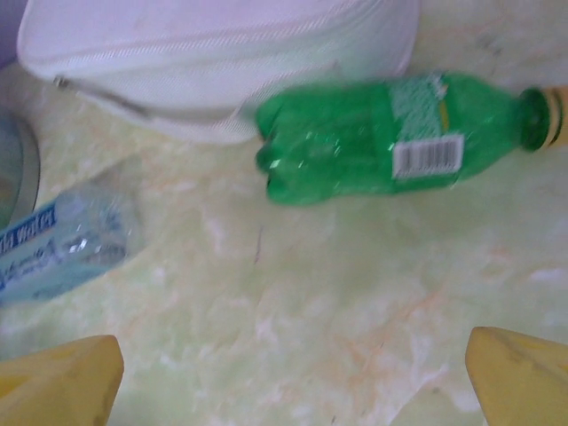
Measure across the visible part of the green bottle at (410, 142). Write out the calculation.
True size ≈ 5.6 cm
Opposite edges: (403, 77), (416, 190)
Apparent size = √((416 − 403)² + (190 − 77)²) = 114 px
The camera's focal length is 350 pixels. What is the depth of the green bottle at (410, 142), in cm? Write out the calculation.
Depth = focal length × true size ÷ apparent size = 350 × 5.6 ÷ 114 = 17.2 cm
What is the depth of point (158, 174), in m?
0.29
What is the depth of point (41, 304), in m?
0.30
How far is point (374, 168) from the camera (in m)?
0.17
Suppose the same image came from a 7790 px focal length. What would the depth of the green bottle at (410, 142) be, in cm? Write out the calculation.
Depth = focal length × true size ÷ apparent size = 7790 × 5.6 ÷ 114 = 382.7 cm
